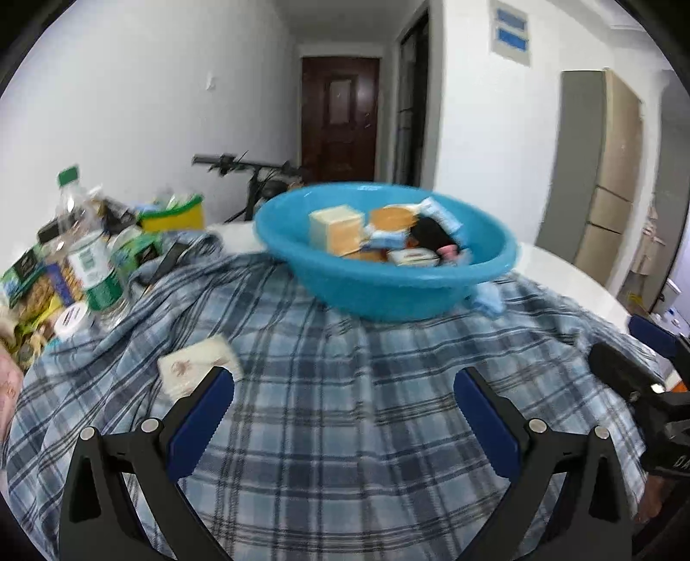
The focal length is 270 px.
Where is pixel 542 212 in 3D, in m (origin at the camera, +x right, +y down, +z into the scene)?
(1.508, -0.598, 1.539)

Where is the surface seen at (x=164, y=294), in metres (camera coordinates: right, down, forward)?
(-0.214, 0.003, 0.262)

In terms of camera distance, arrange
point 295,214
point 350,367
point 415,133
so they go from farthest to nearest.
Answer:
point 415,133, point 295,214, point 350,367

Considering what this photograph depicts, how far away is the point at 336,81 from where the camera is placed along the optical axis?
3095 mm

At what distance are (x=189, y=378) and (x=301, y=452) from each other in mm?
114

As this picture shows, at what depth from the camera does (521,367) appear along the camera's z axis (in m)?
0.233

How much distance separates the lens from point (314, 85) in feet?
10.264

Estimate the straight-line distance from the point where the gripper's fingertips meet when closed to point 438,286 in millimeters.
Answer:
112

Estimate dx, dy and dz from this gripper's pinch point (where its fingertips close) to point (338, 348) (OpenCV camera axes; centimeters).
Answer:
(-0.5, 2.3, 13.2)

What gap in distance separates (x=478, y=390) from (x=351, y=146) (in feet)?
14.170

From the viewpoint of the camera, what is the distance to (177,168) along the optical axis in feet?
2.831

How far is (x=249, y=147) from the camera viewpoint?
1685mm

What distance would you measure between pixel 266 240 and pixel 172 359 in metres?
0.152

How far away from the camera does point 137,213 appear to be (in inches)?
18.22

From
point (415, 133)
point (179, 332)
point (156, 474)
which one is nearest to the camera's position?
point (156, 474)

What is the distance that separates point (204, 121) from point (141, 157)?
0.531 meters

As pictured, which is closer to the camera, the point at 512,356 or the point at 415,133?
the point at 512,356

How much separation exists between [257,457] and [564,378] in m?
0.318

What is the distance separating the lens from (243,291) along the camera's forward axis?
0.314 m

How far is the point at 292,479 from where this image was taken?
6.08 inches

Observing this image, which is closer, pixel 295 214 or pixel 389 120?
pixel 295 214

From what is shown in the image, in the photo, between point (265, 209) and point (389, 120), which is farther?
point (389, 120)

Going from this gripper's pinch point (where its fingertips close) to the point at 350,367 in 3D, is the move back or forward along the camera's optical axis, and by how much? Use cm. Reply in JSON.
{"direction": "forward", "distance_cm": 11.3}

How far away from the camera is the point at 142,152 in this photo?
613mm

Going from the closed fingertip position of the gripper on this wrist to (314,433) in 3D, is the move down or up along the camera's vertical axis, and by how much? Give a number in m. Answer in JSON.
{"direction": "down", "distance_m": 0.078}

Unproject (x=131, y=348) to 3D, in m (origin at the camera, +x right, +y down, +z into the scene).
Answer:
(-0.222, 0.060, 0.206)

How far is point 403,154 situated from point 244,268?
2.794 m
